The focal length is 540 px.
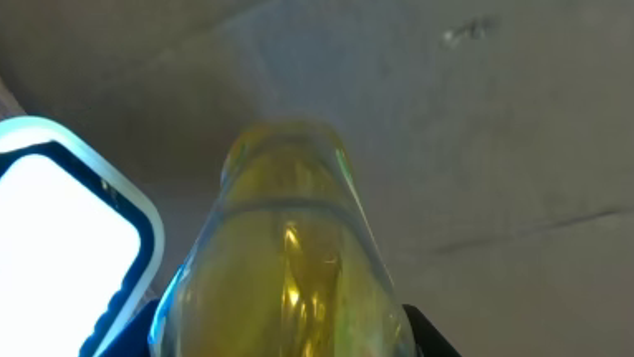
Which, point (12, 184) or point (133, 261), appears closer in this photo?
point (12, 184)

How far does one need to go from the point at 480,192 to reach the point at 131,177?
188 millimetres

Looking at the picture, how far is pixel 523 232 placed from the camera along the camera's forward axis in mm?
250

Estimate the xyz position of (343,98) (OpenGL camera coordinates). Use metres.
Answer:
(0.012, 0.036, -0.240)

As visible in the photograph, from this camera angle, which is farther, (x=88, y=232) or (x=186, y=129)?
(x=186, y=129)

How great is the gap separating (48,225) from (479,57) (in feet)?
0.56

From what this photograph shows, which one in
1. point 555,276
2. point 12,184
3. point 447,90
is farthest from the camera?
point 555,276

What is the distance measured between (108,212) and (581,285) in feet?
0.69

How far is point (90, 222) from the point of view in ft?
0.63

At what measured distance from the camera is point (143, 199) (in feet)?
0.69

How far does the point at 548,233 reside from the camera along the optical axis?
9.73 inches

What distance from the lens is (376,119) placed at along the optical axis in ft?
0.79

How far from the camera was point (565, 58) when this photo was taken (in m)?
0.21

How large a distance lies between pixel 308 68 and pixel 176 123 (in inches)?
3.15

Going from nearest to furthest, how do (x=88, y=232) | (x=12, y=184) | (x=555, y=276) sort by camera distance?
(x=12, y=184)
(x=88, y=232)
(x=555, y=276)

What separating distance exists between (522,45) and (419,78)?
0.04 meters

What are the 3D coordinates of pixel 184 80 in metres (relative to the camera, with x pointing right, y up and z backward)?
(-0.065, 0.048, -0.258)

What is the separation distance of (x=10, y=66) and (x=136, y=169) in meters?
0.09

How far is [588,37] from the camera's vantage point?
0.20 metres

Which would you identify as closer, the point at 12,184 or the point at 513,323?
the point at 12,184

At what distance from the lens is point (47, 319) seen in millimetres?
179

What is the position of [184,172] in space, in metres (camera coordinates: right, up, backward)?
(-0.071, 0.003, -0.288)

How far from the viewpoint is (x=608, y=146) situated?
220mm
